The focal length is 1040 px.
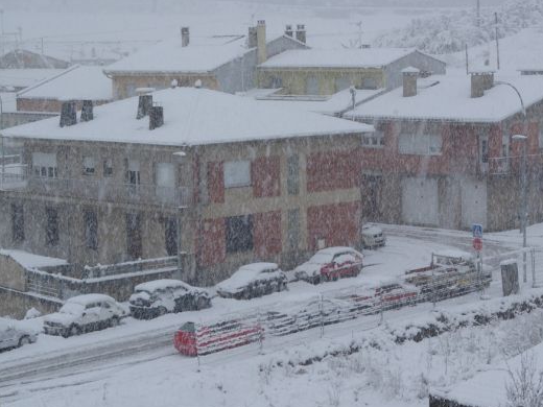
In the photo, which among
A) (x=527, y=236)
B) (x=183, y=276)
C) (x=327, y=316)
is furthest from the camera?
(x=527, y=236)

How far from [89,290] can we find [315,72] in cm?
3331

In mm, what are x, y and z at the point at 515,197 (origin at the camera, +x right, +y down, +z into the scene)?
(13162, -310, 55970)

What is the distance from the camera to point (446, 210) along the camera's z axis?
5700 cm

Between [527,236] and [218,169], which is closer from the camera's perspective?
[218,169]

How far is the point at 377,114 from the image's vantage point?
59.2 metres

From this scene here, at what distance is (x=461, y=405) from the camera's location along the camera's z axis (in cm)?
1790

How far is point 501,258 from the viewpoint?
47120 mm

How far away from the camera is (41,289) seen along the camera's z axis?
144 feet

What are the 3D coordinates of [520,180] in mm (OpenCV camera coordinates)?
(13474, -1271, 56086)

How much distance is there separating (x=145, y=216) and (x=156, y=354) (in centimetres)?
1408

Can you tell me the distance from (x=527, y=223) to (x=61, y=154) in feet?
82.4

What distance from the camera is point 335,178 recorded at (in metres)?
49.6

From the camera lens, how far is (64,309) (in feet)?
123

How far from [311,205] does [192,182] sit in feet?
22.2

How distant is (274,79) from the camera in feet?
241

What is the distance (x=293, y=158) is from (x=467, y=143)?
12284mm

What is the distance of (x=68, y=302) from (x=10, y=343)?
10.5 ft

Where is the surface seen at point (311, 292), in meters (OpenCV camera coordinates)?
(1.48, 3.28, 38.28)

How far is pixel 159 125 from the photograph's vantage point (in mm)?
46610

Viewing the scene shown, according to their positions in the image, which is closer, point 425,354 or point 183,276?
point 425,354

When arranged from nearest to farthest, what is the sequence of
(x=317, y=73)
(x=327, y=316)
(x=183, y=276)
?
1. (x=327, y=316)
2. (x=183, y=276)
3. (x=317, y=73)

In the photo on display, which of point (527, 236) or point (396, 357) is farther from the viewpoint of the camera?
point (527, 236)
